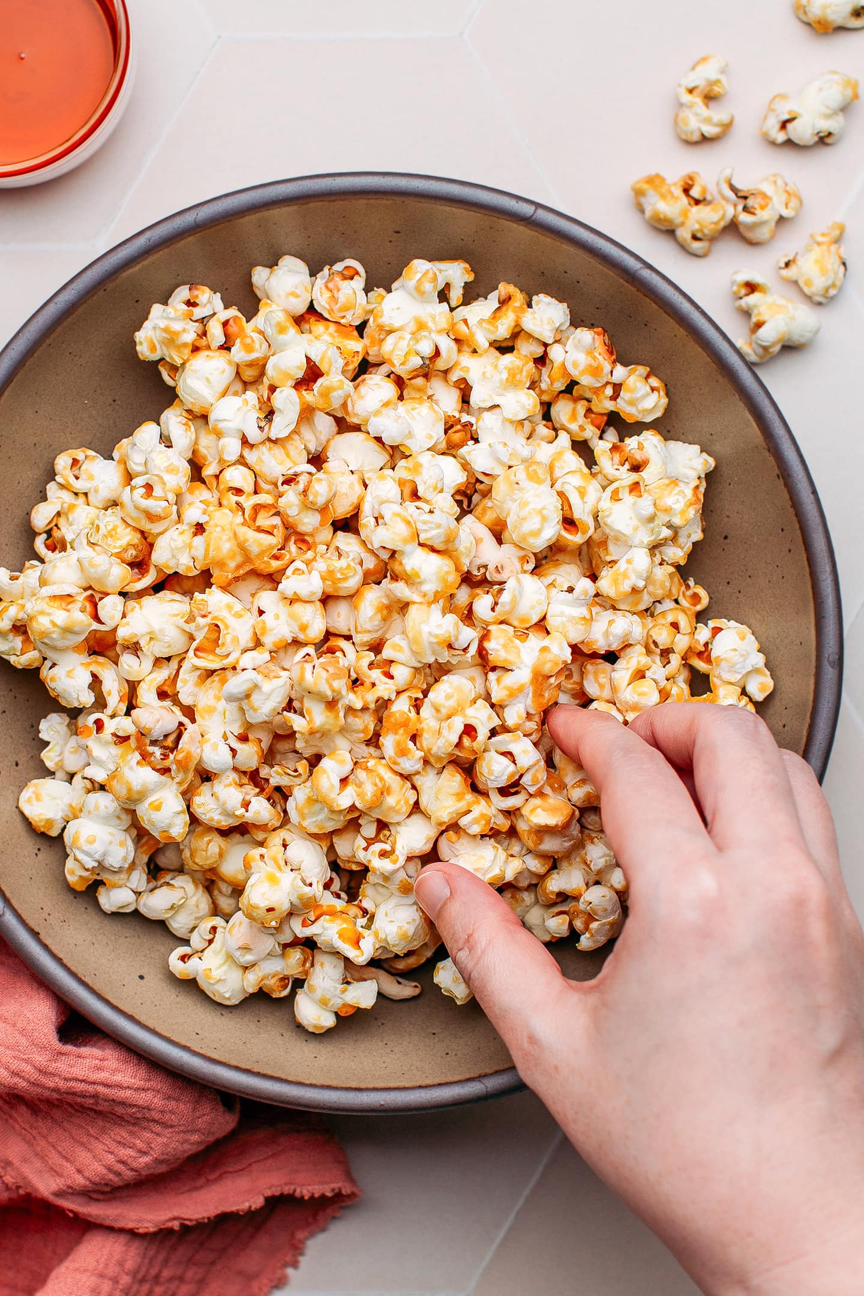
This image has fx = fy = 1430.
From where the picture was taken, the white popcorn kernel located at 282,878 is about 14.8 inches away.
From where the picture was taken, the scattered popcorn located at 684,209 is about 16.7 inches away.
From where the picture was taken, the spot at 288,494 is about 14.8 inches away.
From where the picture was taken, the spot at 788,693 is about 15.5 inches away.
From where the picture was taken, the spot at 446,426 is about 15.5 inches away.
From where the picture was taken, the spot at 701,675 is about 16.0 inches away.
